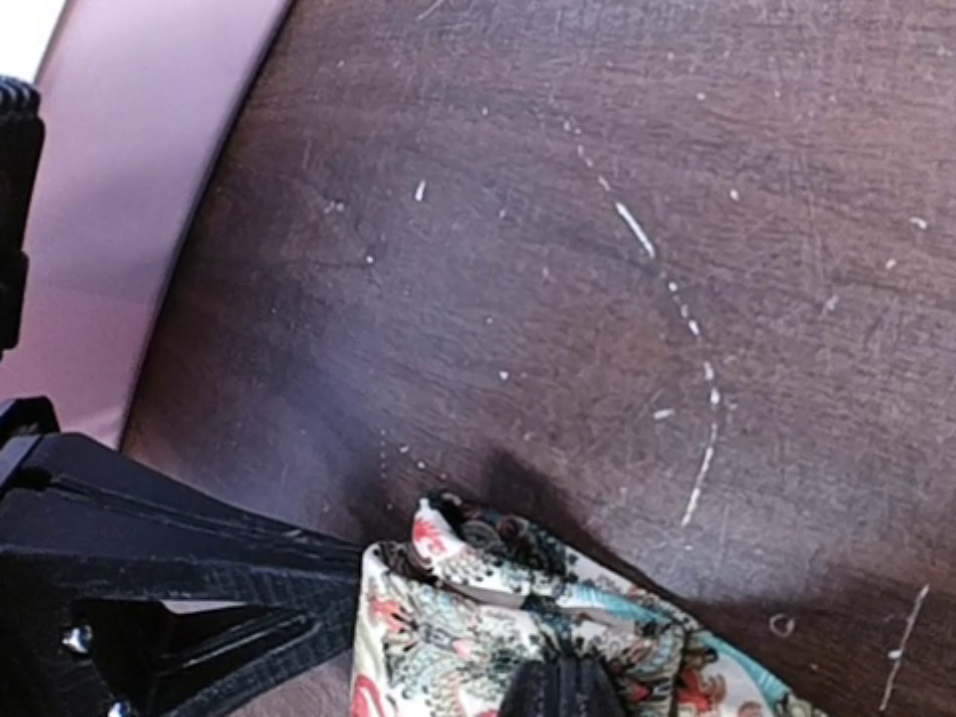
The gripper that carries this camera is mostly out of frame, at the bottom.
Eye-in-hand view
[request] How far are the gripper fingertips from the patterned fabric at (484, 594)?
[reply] 1.9 centimetres
